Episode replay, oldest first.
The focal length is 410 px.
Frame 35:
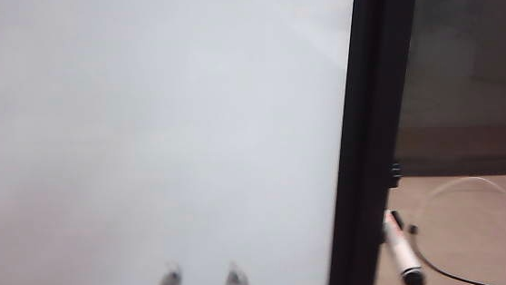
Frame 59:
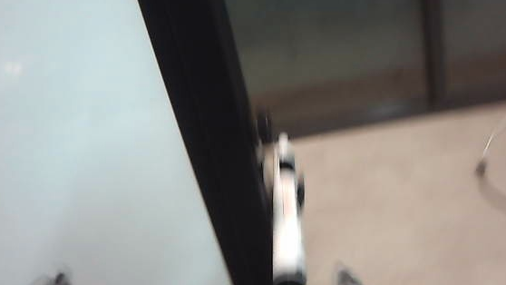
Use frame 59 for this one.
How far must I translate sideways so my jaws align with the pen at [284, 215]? About 30 mm to the right.
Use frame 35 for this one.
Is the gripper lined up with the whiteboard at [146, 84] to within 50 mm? no
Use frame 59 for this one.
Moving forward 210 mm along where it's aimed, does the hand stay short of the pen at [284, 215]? no
